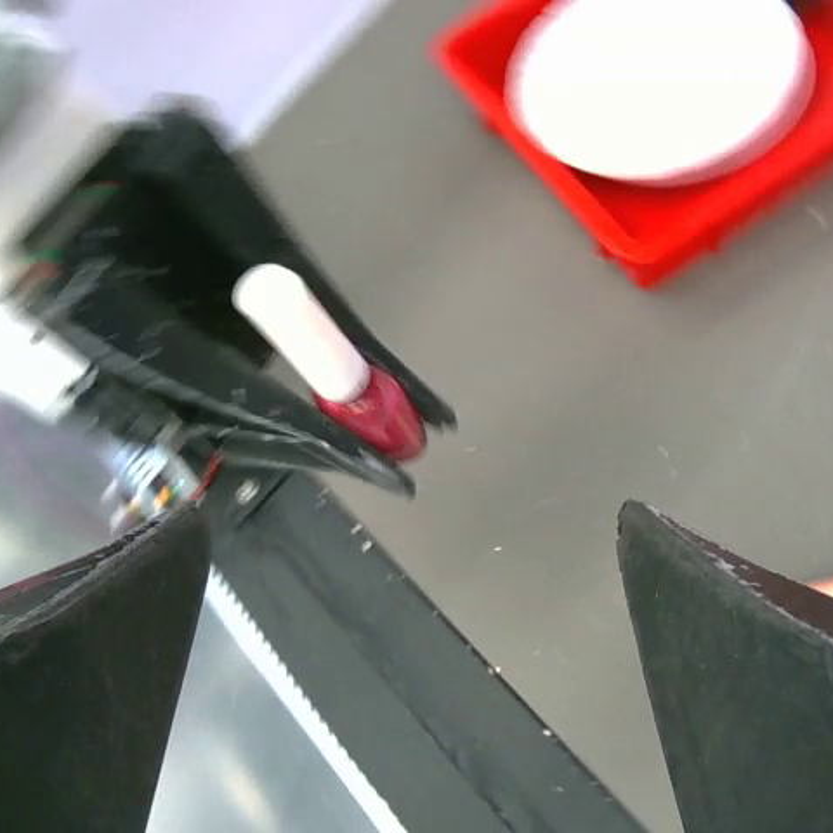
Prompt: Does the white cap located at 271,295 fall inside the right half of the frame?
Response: no

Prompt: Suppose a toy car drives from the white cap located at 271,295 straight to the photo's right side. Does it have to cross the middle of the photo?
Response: yes

